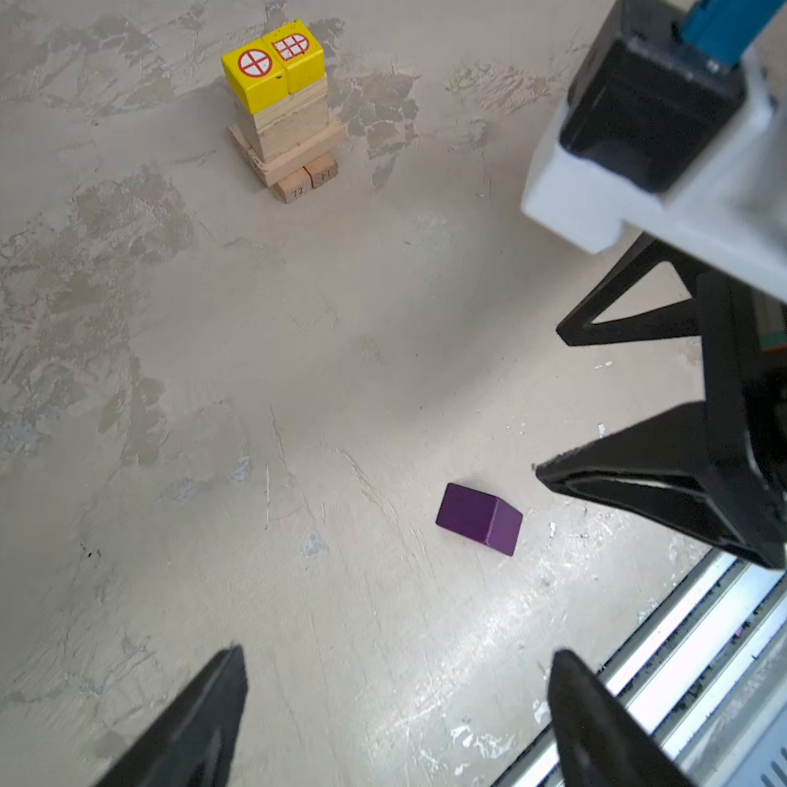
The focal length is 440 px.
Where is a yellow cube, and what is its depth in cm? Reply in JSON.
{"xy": [254, 63], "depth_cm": 27.6}
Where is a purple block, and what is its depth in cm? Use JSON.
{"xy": [477, 515], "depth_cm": 29.2}
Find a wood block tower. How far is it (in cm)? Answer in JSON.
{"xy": [288, 135], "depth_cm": 32.5}
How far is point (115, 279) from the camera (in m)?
0.33
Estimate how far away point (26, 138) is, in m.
0.35
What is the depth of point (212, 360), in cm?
32.2
